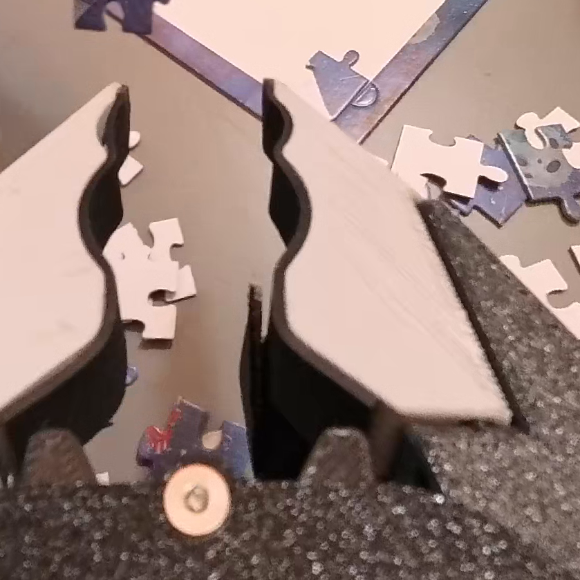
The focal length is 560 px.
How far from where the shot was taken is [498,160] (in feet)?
0.770

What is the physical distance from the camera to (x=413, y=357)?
0.250ft

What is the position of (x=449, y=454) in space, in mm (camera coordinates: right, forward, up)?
(16, 68, -16)

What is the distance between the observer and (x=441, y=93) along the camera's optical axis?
24.3 centimetres

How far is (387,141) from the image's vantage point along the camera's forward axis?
0.763ft

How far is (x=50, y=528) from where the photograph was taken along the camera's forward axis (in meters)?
0.054

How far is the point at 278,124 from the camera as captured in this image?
0.120 meters

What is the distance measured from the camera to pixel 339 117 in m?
0.233

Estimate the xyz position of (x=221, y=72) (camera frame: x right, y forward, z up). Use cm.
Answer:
(-3.0, 23.4, 9.8)

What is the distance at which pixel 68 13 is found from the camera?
23.5 cm

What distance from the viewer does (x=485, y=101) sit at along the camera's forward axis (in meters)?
0.243
